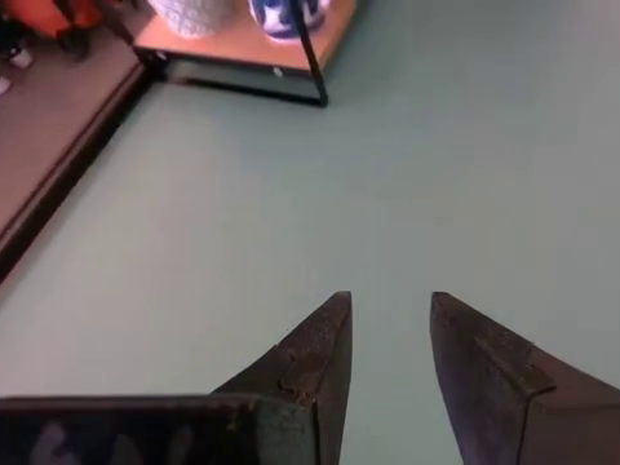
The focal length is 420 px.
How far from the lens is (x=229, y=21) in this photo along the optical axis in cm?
39.3

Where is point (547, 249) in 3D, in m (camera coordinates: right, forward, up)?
(0.164, 0.272, -0.012)

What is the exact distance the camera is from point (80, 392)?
310 millimetres

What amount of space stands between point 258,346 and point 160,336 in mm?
76

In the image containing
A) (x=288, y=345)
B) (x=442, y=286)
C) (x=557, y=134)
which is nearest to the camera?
(x=288, y=345)

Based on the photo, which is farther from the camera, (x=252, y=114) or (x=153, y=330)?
(x=252, y=114)

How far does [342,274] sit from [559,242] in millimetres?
154

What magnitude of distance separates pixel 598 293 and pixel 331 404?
25.6cm

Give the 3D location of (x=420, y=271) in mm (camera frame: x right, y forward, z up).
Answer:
(78, 288, -28)

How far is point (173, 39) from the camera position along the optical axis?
0.404 metres

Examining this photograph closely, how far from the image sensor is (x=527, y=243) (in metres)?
0.278

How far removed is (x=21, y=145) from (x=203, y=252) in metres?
1.817

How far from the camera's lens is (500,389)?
0.062m

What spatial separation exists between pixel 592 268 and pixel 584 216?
4.0cm

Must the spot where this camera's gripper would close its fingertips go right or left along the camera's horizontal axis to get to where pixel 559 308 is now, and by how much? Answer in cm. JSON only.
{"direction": "right", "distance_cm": 14.0}

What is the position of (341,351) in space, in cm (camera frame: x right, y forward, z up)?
(0.6, 7.9, -2.3)

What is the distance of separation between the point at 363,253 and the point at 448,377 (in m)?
0.220

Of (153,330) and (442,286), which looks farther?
(153,330)

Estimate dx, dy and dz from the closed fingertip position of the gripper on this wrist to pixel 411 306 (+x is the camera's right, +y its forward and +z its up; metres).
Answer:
(0.048, 0.171, -0.030)

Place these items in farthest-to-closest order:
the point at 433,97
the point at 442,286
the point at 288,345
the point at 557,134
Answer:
the point at 433,97 → the point at 557,134 → the point at 442,286 → the point at 288,345

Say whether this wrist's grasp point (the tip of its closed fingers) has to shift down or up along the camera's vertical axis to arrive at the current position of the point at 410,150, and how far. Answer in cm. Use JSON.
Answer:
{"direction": "up", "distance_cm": 8.8}

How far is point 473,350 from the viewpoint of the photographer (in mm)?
72

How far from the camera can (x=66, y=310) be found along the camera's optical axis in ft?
1.135

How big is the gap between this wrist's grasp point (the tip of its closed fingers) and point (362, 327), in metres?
0.179

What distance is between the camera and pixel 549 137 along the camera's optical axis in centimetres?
31.3

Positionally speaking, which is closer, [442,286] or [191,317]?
[442,286]

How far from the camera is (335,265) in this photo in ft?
1.006
